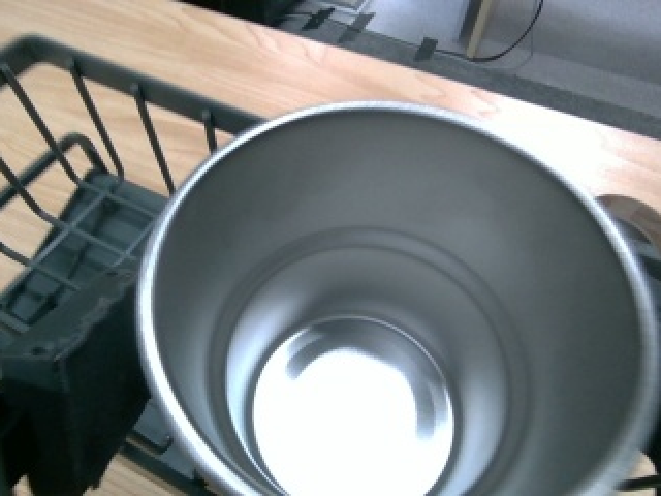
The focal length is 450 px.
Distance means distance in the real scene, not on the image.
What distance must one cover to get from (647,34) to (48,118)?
6.277 feet

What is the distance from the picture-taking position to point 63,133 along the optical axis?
273mm

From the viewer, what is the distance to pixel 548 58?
1455 millimetres

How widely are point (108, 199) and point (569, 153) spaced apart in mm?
257

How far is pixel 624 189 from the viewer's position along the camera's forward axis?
10.25 inches

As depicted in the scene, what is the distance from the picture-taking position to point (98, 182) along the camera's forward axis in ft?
0.631

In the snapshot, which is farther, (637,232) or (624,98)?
(624,98)

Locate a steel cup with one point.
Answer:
[399, 311]

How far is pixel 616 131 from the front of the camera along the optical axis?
0.946 feet

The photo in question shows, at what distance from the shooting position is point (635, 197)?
257 mm

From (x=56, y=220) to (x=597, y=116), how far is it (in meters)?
1.484

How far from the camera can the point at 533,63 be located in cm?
144.4

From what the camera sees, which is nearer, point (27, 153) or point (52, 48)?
point (52, 48)

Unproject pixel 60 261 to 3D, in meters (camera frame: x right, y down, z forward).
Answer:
(-0.108, 0.005, 0.177)

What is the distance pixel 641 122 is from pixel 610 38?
0.431 metres

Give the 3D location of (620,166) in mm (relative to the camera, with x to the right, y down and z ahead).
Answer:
(174, -49, 270)

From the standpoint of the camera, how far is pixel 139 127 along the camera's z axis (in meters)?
0.278
